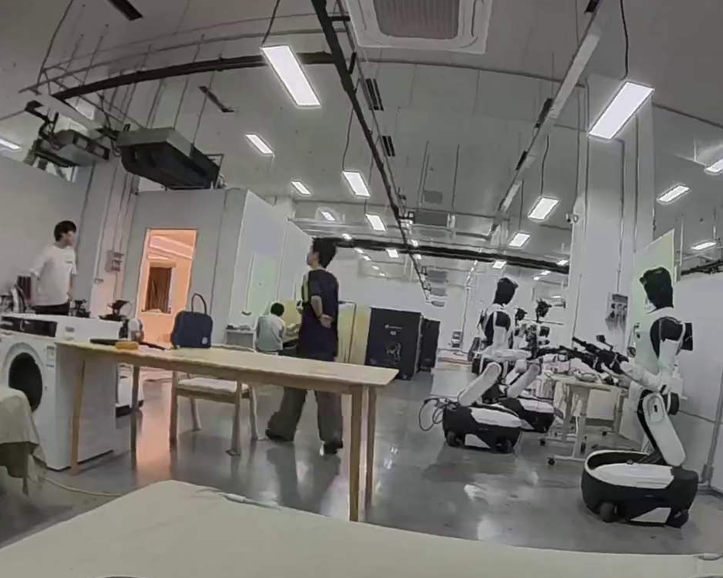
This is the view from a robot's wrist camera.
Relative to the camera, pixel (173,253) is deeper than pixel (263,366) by 5.46 metres.
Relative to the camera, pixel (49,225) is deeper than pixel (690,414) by 3.49 metres.
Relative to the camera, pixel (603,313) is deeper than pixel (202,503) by 4.16 metres.
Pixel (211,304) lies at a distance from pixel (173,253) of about 1.32 metres.
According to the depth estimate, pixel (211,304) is 6.89 metres from the camera.
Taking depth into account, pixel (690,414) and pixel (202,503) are 3.60 metres apart.
